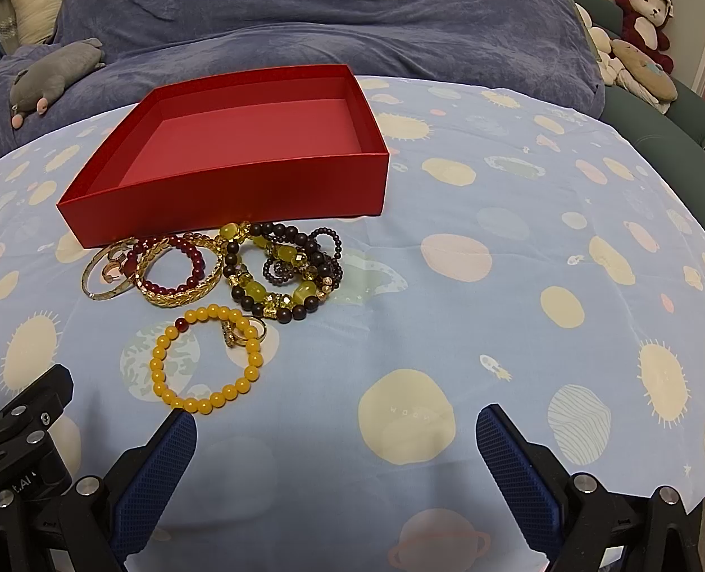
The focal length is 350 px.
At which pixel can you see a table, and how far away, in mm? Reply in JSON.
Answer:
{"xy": [532, 303], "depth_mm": 203}

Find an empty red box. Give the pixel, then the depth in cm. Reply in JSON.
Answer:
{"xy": [245, 124], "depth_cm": 34.2}

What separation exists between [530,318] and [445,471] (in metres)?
0.109

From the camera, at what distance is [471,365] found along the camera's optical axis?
0.174m

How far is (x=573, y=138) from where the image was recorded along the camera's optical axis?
392 mm

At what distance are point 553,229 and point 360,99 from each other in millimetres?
202

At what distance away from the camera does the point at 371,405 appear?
160 millimetres

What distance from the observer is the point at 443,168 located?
0.292m

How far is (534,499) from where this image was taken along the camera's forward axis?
0.214 feet

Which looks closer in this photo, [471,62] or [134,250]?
[134,250]

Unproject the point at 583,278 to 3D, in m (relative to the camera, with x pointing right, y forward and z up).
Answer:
(0.174, 0.221, 0.010)

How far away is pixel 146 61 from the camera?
32.28 inches

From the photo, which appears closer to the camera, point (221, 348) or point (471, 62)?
point (221, 348)

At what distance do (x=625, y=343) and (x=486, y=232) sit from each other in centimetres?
13.2

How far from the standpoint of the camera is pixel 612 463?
136mm

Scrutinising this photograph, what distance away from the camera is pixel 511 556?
111mm

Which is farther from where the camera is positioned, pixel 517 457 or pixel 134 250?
pixel 134 250

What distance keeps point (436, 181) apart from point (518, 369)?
6.70 inches

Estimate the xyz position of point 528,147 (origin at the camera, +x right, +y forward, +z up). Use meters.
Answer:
(0.205, 0.347, 0.165)

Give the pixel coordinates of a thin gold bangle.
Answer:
(108,275)

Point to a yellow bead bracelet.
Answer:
(209, 362)
